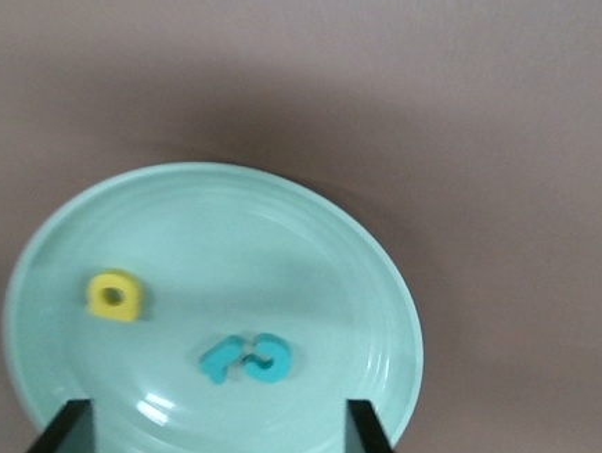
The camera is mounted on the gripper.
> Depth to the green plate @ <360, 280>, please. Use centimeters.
25.5 cm.
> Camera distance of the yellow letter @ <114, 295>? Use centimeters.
26.1 cm.
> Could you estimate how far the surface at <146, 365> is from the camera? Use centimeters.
27.7 cm.
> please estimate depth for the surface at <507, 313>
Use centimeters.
27.3 cm.
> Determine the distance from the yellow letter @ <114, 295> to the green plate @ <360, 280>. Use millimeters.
121 mm.
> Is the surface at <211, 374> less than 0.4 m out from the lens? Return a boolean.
True
